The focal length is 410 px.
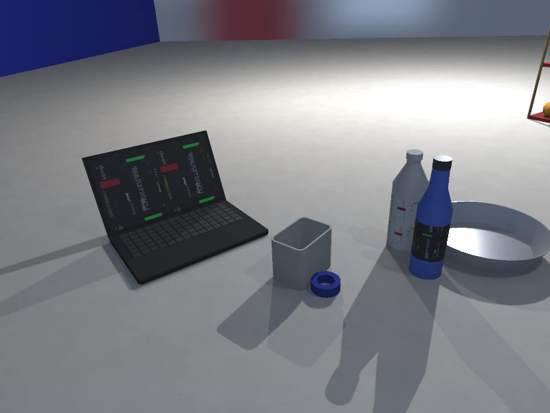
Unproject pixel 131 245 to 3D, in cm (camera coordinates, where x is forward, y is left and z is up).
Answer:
(88.9, 31.3, -8.5)

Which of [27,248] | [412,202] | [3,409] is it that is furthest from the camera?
[27,248]

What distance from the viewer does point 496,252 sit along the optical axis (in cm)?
82.8

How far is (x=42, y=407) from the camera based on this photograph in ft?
1.818

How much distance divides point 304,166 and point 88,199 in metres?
0.640

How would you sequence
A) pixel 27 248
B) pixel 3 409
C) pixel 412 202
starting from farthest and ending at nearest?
pixel 27 248 → pixel 412 202 → pixel 3 409

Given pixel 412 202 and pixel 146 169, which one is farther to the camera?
pixel 146 169

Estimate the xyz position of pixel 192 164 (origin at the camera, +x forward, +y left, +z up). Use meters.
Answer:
(1.028, 0.207, 0.107)

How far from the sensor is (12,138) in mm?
1694

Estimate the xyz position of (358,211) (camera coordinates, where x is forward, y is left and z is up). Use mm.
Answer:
(1014, -208, -13)

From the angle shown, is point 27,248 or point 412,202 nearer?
point 412,202

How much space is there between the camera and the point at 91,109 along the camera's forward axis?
6.903 ft

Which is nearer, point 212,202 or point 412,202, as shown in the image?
point 412,202

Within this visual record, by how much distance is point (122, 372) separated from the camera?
1.974ft

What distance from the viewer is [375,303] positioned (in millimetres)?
714

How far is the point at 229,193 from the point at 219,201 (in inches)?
2.91

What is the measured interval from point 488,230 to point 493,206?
6.0 centimetres

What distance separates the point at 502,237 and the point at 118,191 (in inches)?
33.74

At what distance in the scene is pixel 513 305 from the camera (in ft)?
2.279

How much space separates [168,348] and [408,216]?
1.629ft

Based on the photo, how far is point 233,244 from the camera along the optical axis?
34.67 inches

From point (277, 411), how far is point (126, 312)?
33.1 centimetres

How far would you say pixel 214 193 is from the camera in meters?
1.057
